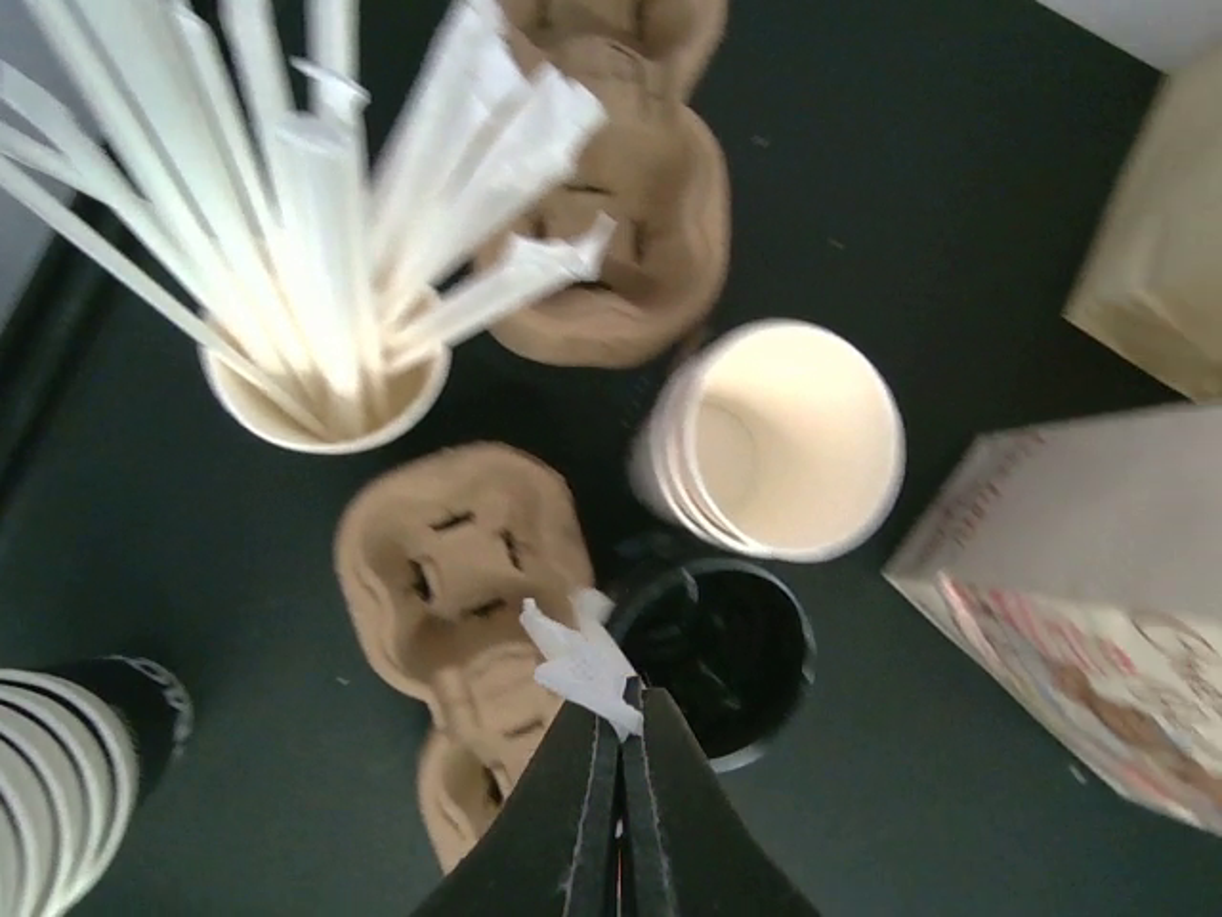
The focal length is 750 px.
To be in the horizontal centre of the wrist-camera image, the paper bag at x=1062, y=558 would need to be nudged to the left.
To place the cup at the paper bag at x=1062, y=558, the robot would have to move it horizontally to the right in the image.
